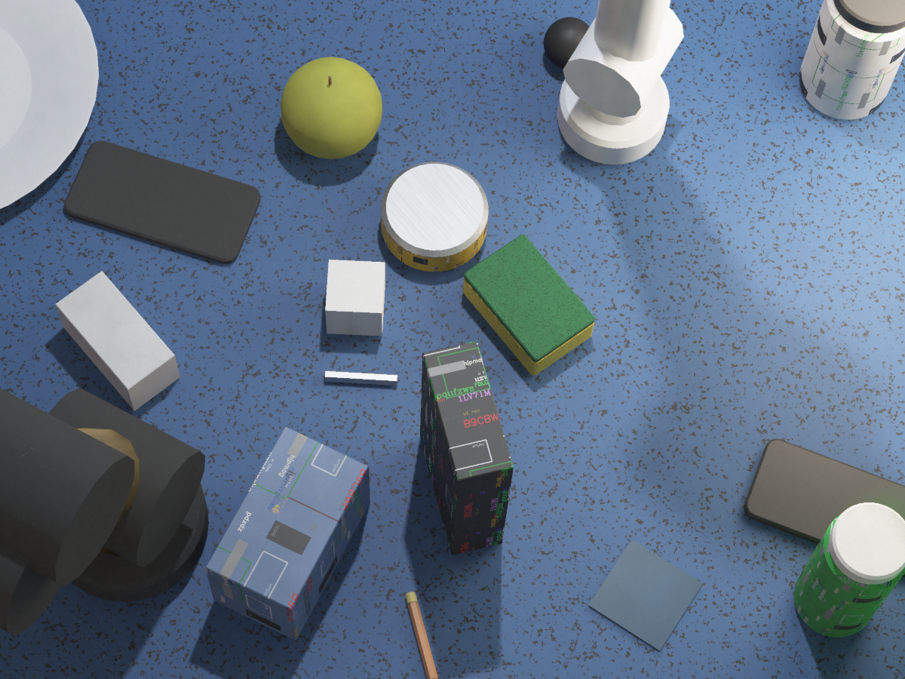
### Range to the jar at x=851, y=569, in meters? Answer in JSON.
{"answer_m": 1.41}

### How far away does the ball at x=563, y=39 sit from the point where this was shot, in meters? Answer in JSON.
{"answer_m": 1.69}

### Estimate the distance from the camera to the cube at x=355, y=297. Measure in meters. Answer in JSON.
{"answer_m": 1.59}

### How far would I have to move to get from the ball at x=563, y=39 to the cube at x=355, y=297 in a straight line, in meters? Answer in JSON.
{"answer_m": 0.29}

